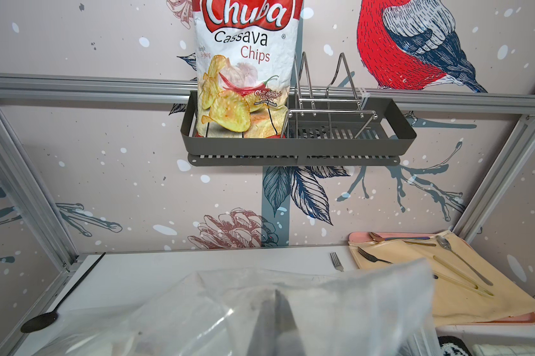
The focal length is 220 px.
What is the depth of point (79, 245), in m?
0.62
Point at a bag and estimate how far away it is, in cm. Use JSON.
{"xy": [245, 31], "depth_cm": 29.5}
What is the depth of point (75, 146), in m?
0.49
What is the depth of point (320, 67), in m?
0.45
